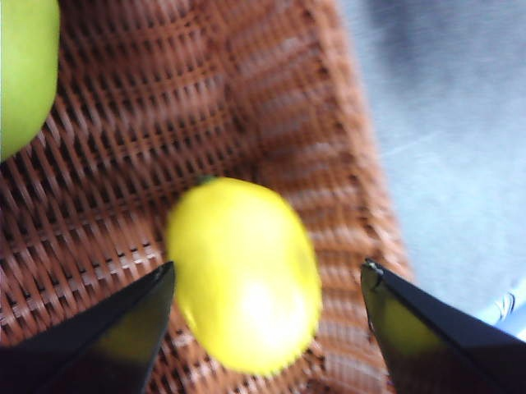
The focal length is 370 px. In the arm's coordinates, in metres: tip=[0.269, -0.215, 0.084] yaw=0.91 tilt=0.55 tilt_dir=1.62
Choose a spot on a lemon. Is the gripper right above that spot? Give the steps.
Lemon: at (246, 276)
Going straight down, the gripper lands at: (263, 282)
Gap right in the image ~ -0.006 m
Gap up in the image ~ 0.001 m
Image right, in the arm's axes = (cos(yaw), sin(yaw)) = (cos(0.91), sin(0.91)) = (0.614, 0.790)
Image up, in the arm's axes = (-sin(yaw), cos(yaw)) = (-0.790, 0.614)
Move = gap right * image right + gap up * image up = -0.006 * (0.614, 0.790) + 0.001 * (-0.790, 0.614) = (-0.004, -0.004) m
Target = tip + move = (0.269, -0.215) + (-0.004, -0.004) = (0.265, -0.219) m
Length of the move = sqrt((-0.004)**2 + (-0.004)**2) = 0.006 m
Lined up (within 0.02 m)? 0.006 < 0.02, so yes
